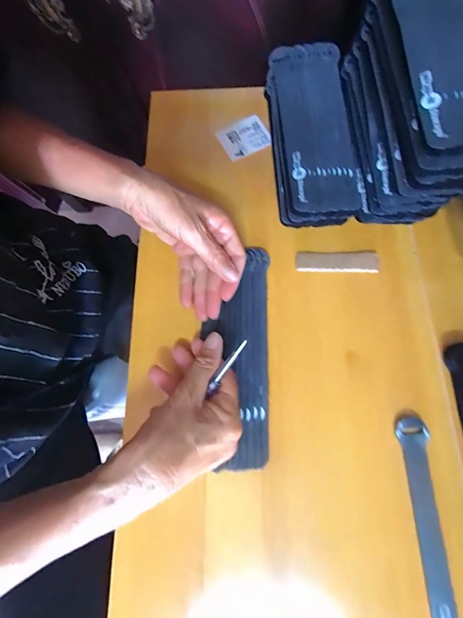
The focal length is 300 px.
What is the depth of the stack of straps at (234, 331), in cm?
28.9
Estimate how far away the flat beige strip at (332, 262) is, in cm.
31.4
